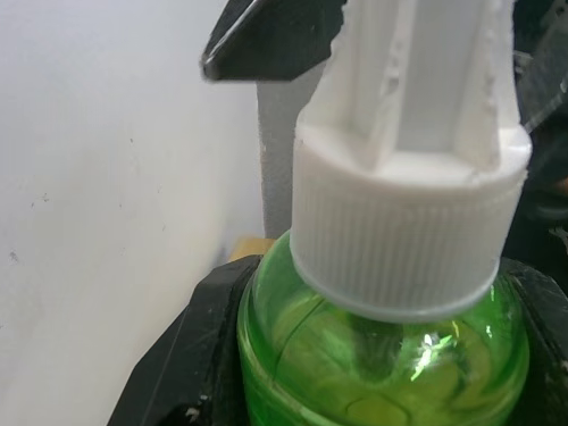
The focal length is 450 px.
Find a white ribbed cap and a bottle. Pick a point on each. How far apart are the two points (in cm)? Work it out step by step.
White ribbed cap: pixel (412, 144), depth ~ 5.4 cm
Bottle: pixel (383, 340), depth ~ 5.9 cm
Difference across the image ~ 2.5 cm
Depth difference = 5.9 - 5.4 = 0.5 cm
Distance = sqrt(difference across the image**2 + depth difference**2) = sqrt(2.5**2 + 0.5**2) = 2.5 cm
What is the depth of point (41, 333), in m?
0.24
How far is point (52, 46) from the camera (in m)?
0.24
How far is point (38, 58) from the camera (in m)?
0.23
